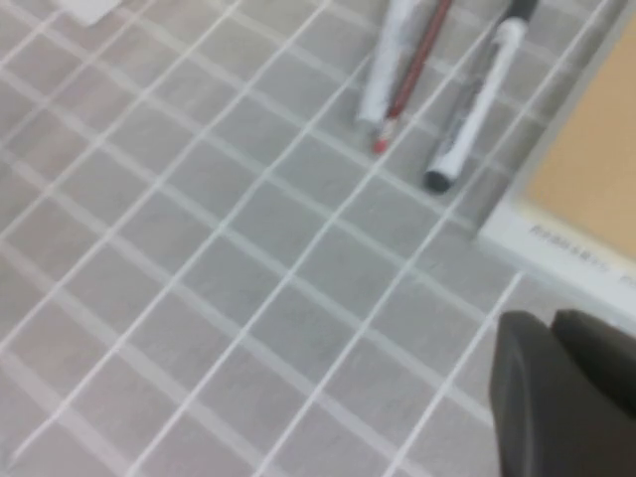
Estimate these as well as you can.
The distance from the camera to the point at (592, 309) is 29.8 cm.
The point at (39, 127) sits 36.4 cm from the camera.
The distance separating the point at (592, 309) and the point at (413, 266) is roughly 8.9 cm.
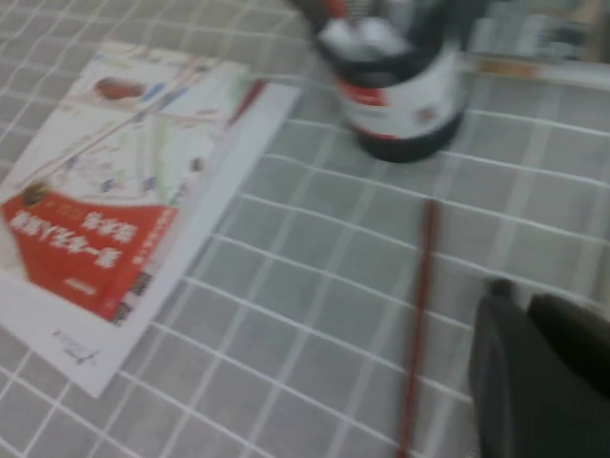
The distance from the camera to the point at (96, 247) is 45.9 cm.
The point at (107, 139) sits 51.9 cm from the camera.
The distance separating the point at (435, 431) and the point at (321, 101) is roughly 26.9 cm.
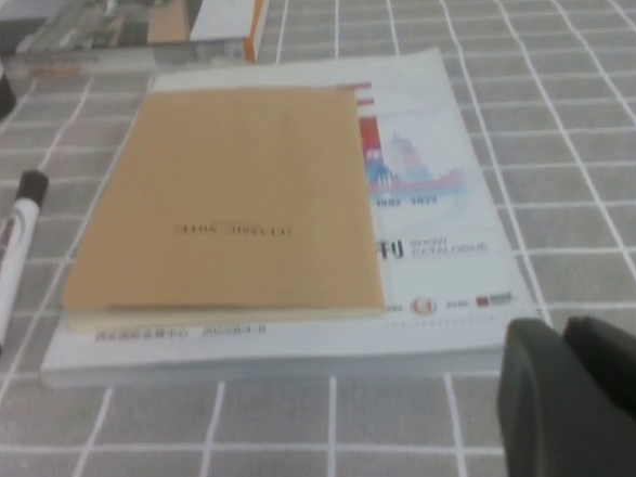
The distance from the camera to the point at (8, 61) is 52.8 cm.
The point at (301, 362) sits 27.4 cm from the camera.
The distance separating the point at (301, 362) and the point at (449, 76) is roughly 29.0 cm.
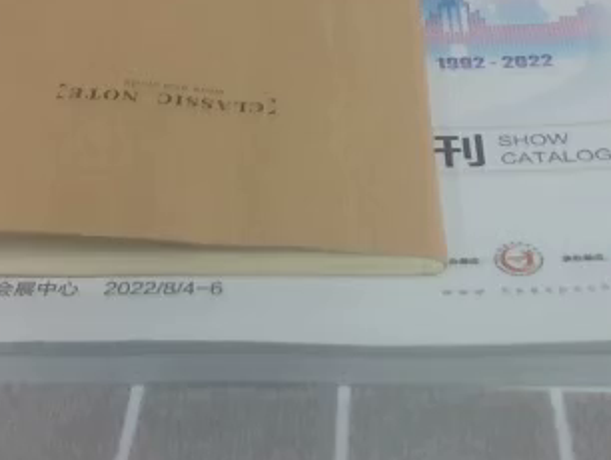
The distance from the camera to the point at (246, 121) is 31.1 cm.
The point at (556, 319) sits 27.4 cm from the camera.
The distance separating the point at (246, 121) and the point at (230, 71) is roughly 2.1 cm.
